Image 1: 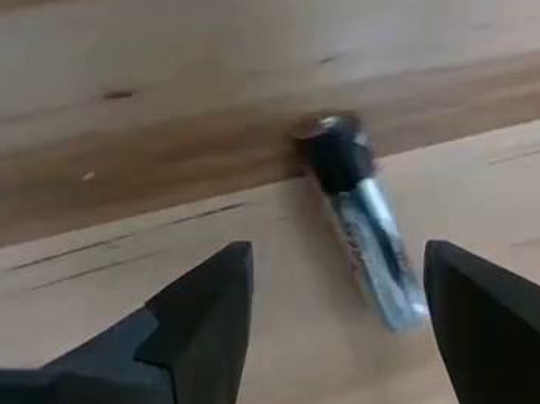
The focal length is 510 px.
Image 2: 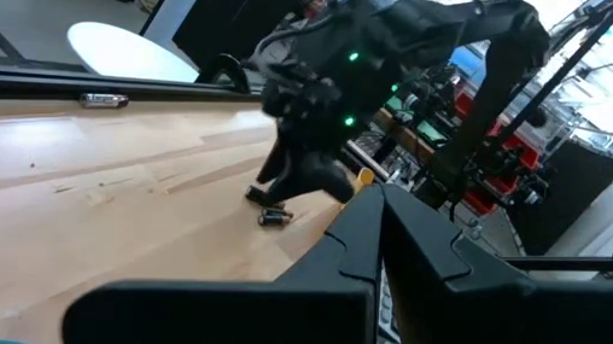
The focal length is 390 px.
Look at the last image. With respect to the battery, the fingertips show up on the right side of the frame.
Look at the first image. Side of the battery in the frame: right.
